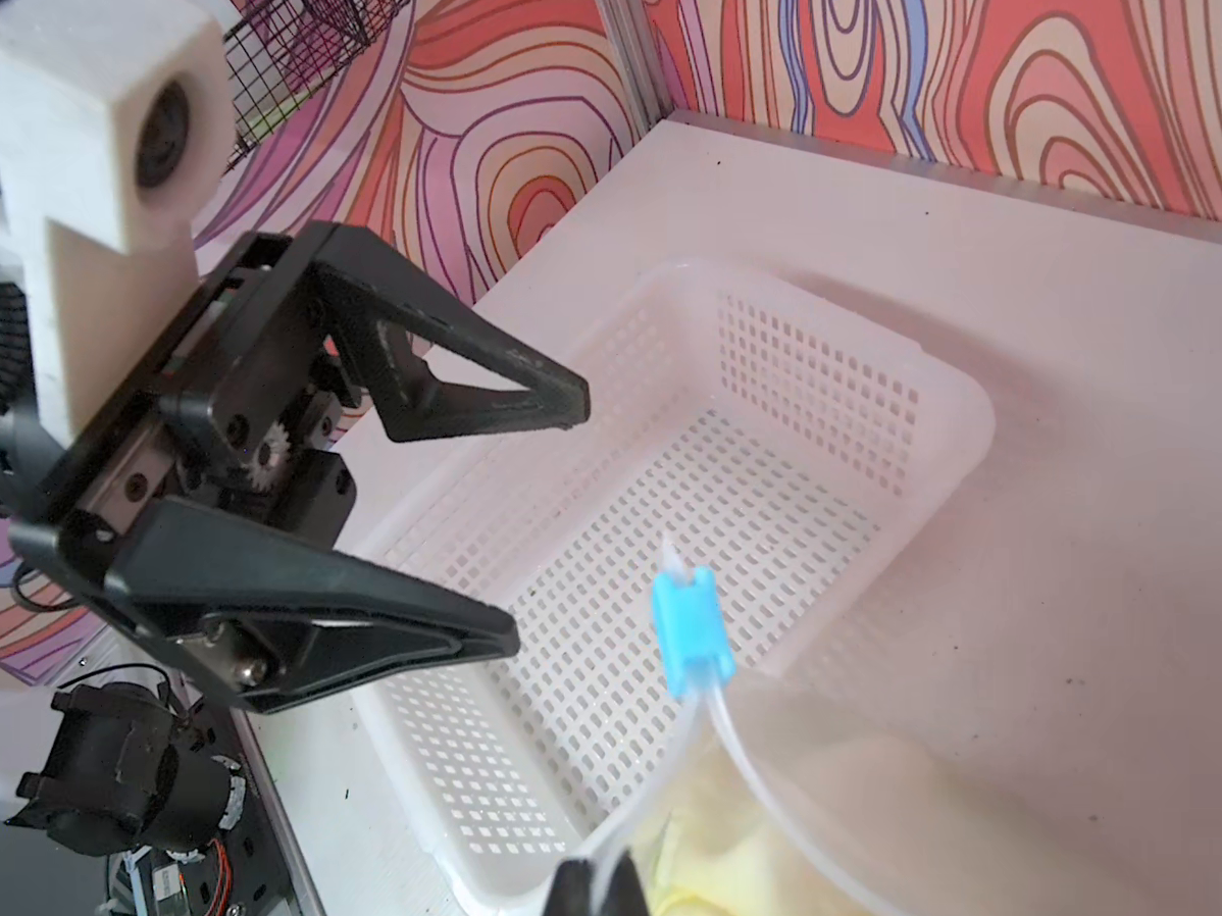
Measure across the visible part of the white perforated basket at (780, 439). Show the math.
Real size ≈ 35.7 cm
Edge pixels: (386, 765), (842, 310)
Size in pixels = √((842 - 386)² + (765 - 310)²) = 644 px
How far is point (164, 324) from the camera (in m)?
0.167
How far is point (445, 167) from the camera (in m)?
0.733
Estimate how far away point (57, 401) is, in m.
0.142
